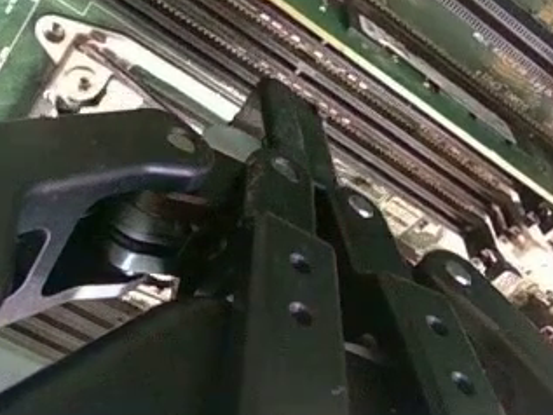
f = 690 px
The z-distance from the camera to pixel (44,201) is 8.7 centimeters.
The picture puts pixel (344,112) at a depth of 18.2 centimeters.
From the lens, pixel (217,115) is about 18.2 centimeters away.
